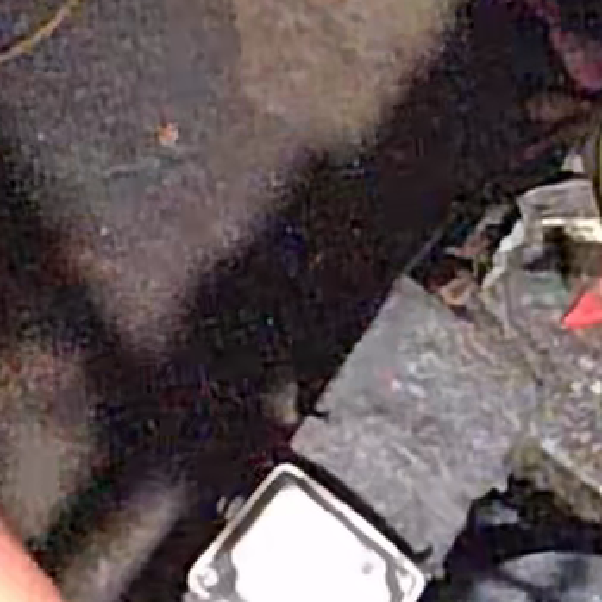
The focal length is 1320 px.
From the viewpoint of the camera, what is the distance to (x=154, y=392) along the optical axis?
140.8cm

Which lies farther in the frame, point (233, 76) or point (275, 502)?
point (233, 76)

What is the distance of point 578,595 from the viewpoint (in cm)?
91.0

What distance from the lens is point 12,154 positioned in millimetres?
1430

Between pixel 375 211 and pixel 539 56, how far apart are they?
26.2 centimetres

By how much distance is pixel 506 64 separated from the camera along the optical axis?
4.909 ft

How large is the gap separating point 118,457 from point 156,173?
317 mm

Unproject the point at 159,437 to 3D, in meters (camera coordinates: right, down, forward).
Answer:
(-0.149, 0.143, 1.392)

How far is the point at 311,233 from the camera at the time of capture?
146.2 centimetres

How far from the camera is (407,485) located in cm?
65.7

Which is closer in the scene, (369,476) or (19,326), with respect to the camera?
(369,476)

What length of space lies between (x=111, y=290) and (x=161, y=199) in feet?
0.379

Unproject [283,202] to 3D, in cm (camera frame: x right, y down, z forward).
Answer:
(-1.9, -11.0, 147.0)

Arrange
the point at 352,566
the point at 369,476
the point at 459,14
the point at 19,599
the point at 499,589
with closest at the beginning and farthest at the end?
the point at 19,599, the point at 352,566, the point at 369,476, the point at 499,589, the point at 459,14

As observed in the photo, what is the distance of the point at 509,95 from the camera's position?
1.480m

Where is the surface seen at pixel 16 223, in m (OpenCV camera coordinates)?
(-0.308, -0.084, 1.430)

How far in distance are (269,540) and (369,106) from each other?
96.6 cm

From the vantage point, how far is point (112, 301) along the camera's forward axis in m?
1.431

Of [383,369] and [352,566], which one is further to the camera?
[383,369]

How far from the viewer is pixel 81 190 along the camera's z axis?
1442 mm

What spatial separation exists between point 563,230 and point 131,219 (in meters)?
0.836

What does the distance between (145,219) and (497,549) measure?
67.2 cm

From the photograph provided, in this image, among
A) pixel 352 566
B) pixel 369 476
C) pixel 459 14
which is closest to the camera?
pixel 352 566
